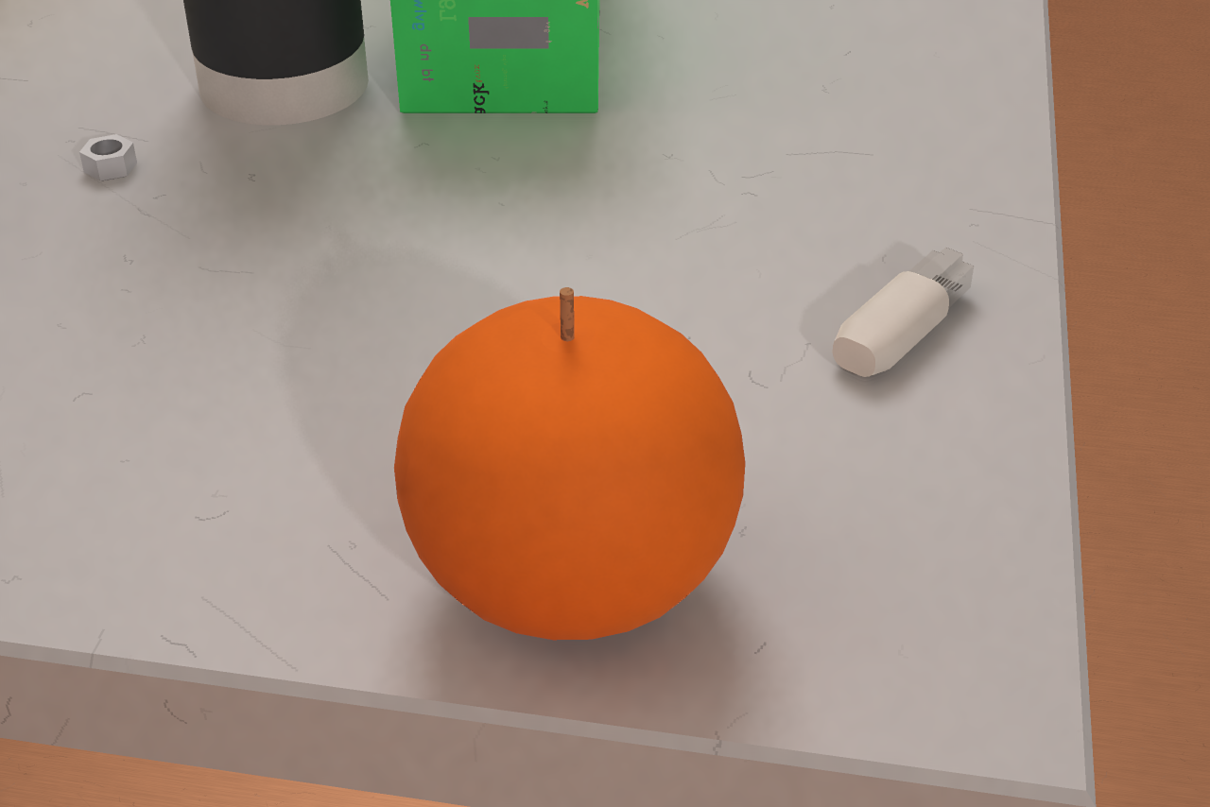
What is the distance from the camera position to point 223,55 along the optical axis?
1.575 ft

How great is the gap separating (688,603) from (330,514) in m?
0.080

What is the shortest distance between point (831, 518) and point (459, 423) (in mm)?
98

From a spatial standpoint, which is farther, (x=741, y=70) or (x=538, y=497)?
(x=741, y=70)

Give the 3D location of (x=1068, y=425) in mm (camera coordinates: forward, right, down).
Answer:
(383, 106, 5)

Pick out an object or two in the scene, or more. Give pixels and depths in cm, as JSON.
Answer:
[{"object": "plug", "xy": [902, 314], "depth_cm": 39.6}]

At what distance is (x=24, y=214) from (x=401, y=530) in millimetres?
170

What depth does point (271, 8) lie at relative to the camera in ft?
1.538

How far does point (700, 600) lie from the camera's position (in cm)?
33.9

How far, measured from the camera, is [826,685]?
0.321m

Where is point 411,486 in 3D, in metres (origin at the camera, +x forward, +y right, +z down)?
(0.307, -0.035, 0.015)

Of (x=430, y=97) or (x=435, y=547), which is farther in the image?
(x=430, y=97)

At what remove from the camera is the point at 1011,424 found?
1.254 ft

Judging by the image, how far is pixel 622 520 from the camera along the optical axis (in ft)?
0.960

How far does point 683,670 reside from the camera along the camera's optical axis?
12.75 inches

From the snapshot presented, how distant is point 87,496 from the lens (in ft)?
1.194

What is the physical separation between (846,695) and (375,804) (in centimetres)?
99.7

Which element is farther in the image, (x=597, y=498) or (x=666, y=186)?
(x=666, y=186)
